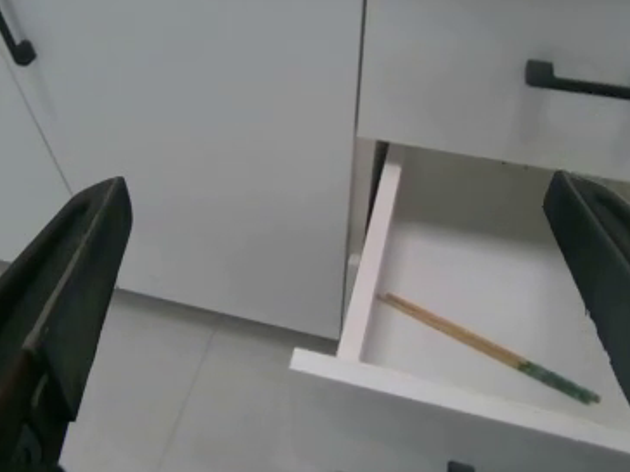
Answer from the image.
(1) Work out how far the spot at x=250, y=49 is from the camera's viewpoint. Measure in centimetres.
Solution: 50.9 centimetres
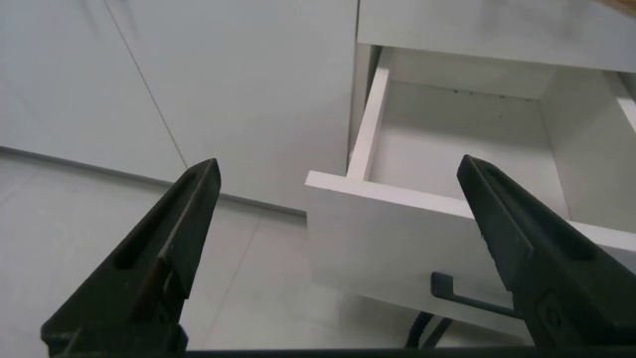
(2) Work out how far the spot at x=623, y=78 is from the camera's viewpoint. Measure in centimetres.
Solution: 44.7 centimetres
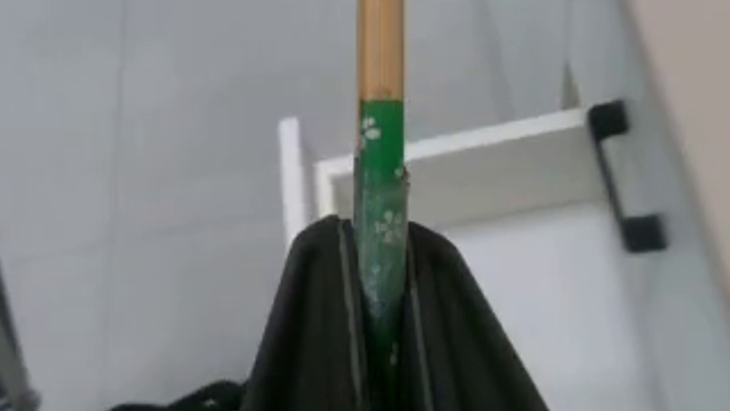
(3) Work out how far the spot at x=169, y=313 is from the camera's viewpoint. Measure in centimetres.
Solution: 128.5 centimetres
